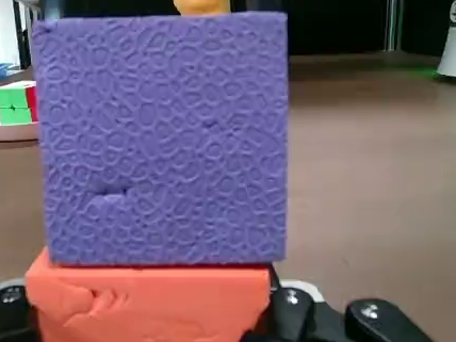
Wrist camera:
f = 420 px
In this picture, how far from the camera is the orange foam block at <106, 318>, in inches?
4.0in.
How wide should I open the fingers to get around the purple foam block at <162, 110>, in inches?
2.2in.
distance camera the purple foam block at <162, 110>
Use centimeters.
9.4cm.
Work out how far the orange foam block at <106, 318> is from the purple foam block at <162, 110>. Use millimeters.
55mm.
